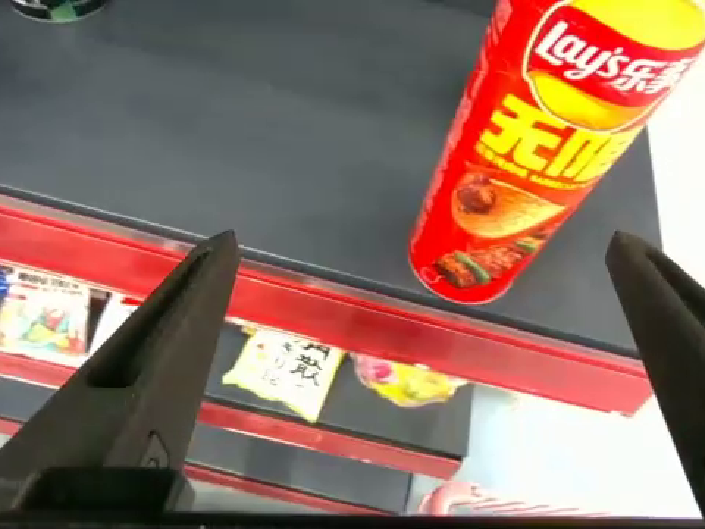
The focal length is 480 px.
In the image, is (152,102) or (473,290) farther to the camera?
(152,102)

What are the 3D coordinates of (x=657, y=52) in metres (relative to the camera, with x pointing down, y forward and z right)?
(-0.063, 0.137, 0.090)

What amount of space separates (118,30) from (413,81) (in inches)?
8.73

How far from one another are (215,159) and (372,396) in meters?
0.44

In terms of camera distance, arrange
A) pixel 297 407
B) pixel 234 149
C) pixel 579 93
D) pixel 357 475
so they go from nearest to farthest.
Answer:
pixel 579 93
pixel 234 149
pixel 297 407
pixel 357 475

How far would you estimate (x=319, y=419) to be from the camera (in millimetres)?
636

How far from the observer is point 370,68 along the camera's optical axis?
0.38 metres

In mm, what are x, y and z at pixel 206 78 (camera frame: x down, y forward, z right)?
(-132, 349, -103)

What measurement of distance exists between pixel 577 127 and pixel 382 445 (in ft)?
1.78

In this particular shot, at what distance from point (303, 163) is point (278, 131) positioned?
0.108ft

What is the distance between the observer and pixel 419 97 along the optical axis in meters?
0.37

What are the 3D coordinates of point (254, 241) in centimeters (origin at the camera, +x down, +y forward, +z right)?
(-1.3, 27.9, -5.5)

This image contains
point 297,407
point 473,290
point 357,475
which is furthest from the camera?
point 357,475

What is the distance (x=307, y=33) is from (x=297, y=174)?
0.502 feet

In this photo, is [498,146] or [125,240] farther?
[125,240]

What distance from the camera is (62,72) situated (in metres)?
0.34

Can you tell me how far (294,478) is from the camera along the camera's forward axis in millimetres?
941

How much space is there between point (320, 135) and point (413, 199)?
0.259 ft

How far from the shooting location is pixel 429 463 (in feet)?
2.06

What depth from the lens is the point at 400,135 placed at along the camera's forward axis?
1.124 ft

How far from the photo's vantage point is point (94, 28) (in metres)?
0.36

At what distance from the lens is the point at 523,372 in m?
0.28

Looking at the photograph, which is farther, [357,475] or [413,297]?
[357,475]
